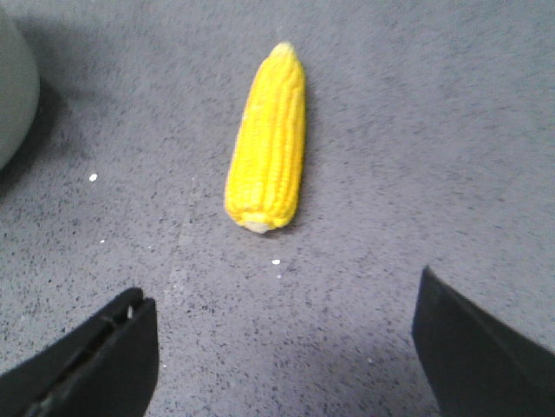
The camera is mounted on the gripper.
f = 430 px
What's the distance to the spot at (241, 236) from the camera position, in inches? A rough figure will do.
Around 12 in
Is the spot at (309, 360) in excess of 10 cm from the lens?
Yep
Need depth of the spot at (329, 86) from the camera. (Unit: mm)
Around 396 mm
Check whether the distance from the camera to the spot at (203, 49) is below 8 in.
Nope
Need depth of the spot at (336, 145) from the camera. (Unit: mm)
Around 360 mm
